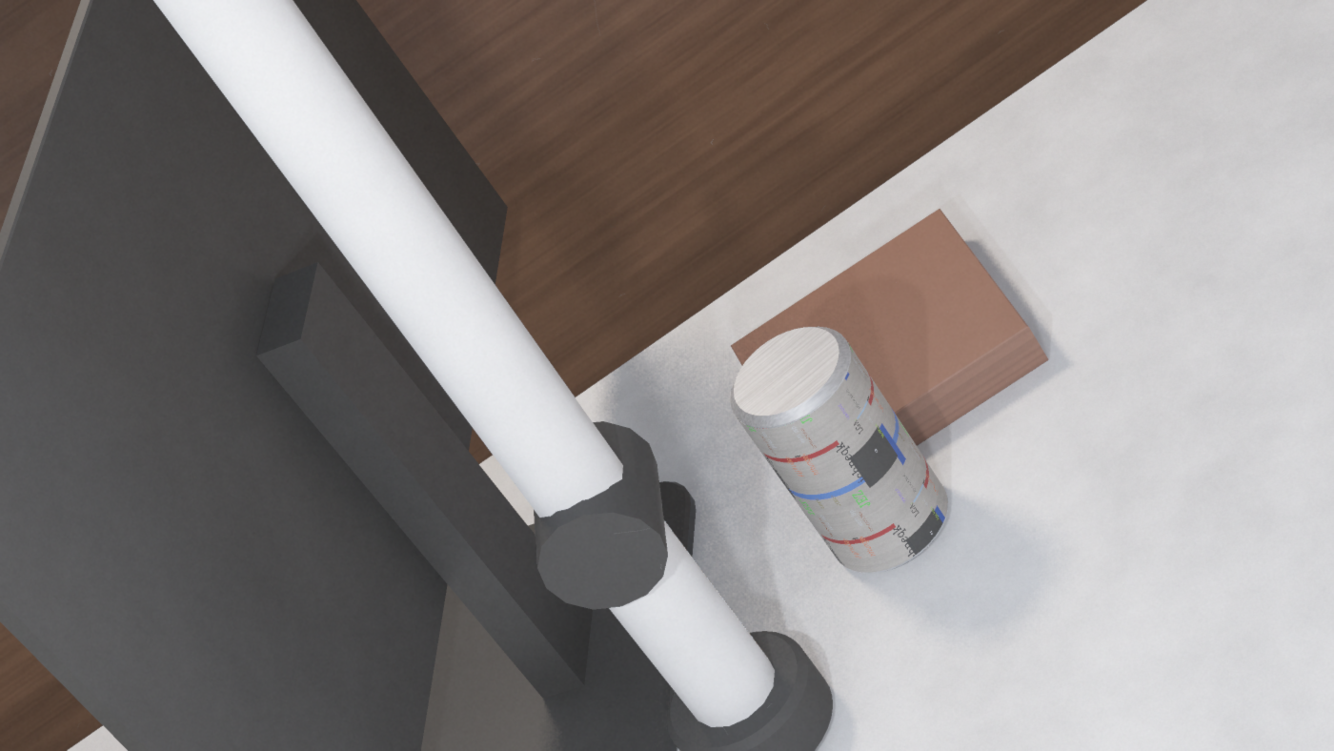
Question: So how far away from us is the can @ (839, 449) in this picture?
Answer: 4.8 ft

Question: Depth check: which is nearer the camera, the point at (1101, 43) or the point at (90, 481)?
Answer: the point at (90, 481)

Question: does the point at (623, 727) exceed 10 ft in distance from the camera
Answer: no

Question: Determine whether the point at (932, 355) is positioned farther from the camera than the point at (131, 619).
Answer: yes

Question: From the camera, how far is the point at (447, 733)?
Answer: 5.2 ft

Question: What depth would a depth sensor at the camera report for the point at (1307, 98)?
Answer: 5.3 ft

